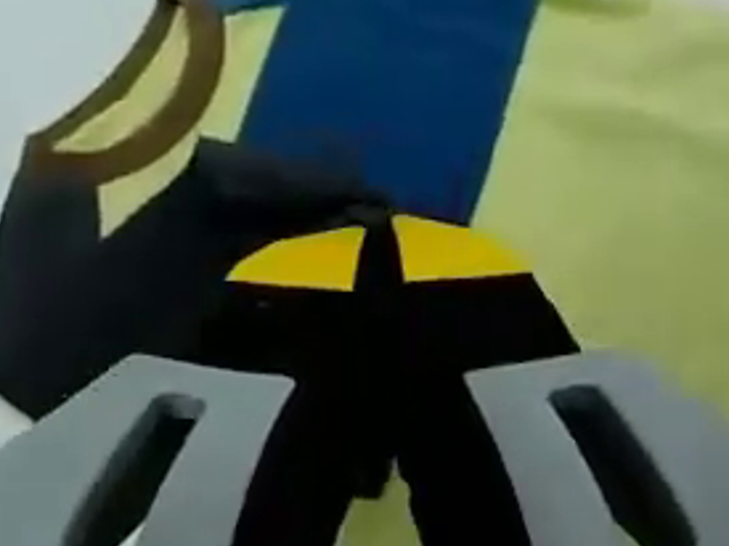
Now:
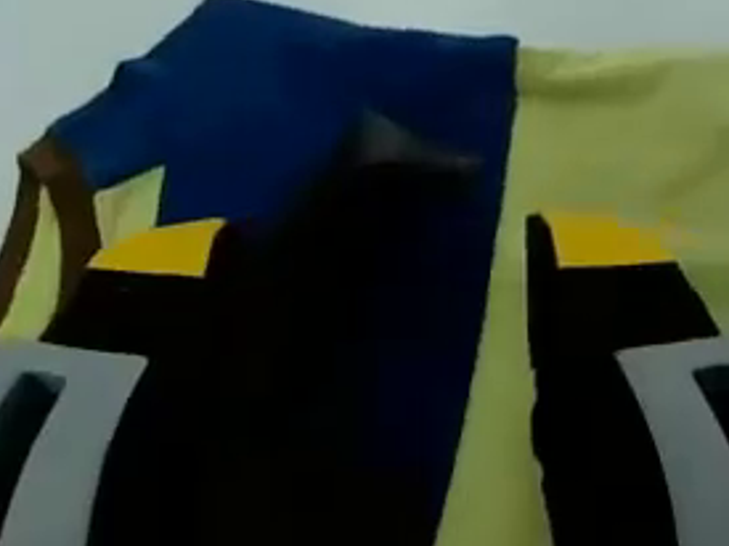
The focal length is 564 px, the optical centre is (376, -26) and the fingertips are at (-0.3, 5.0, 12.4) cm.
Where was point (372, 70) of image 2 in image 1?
out of view
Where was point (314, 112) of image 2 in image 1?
out of view
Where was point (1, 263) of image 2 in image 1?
[128, 59]
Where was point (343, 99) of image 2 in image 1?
out of view
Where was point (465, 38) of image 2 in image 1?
out of view
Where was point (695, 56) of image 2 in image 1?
out of view
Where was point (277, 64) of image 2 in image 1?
out of view
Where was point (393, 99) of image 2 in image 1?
out of view
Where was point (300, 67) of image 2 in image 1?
out of view
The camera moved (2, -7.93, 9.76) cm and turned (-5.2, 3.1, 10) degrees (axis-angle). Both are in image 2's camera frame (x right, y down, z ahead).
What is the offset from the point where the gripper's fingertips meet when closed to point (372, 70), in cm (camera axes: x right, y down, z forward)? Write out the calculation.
Match in image 1: out of view, so can't triangulate
Depth by eye ≈ 22.6 cm
Right of the camera = (x - centre x) · depth / focal length = (372 - 376) · 22.6 / 564 = -0.2 cm
Down from the camera = (y - centre y) · depth / focal length = (70 - (-26)) · 22.6 / 564 = 3.8 cm
Offset = (right, down, depth) - fingertips = (-0.2, 3.8, 22.6) - (-0.3, 5.0, 12.4) = (0.1, -1.2, 10.2) cm
Between the fingers? no
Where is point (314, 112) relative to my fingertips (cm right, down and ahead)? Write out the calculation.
Match in image 1: out of view, so can't triangulate
Depth by eye ≈ 21.8 cm
Right of the camera ≈ -2.5 cm
Down from the camera ≈ 5.5 cm
Offset = (right, down, depth) - fingertips = (-2.5, 5.5, 21.8) - (-0.3, 5.0, 12.4) = (-2.2, 0.5, 9.4) cm
Between the fingers? no
